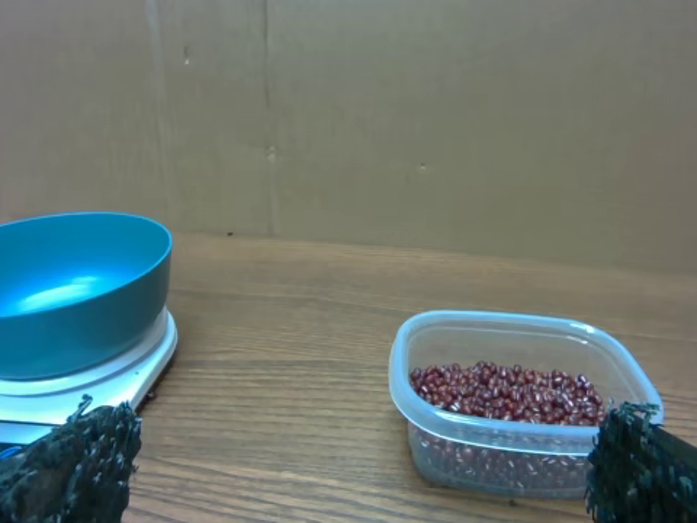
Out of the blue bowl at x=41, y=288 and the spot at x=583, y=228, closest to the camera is the blue bowl at x=41, y=288.
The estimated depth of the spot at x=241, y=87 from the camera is 570 millimeters.
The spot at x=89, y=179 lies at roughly 649 millimeters from the camera.
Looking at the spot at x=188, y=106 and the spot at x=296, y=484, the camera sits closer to the spot at x=296, y=484.
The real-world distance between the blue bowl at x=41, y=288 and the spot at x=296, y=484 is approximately 277 millimeters.
